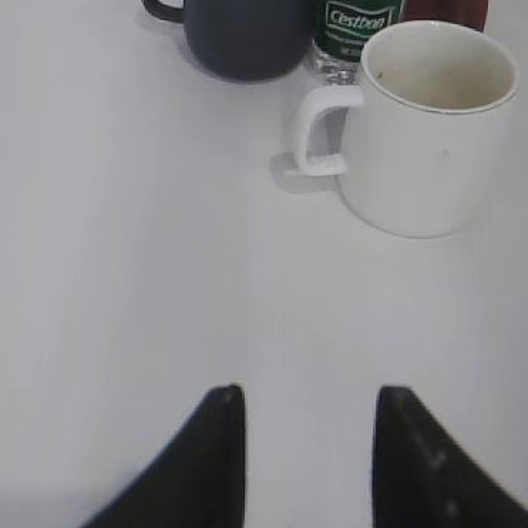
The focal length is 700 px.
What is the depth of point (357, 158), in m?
0.378
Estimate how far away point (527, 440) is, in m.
0.312
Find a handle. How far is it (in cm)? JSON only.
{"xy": [160, 13], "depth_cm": 49.6}
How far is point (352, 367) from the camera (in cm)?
33.2
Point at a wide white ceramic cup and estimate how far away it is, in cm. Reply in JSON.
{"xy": [416, 67], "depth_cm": 40.3}
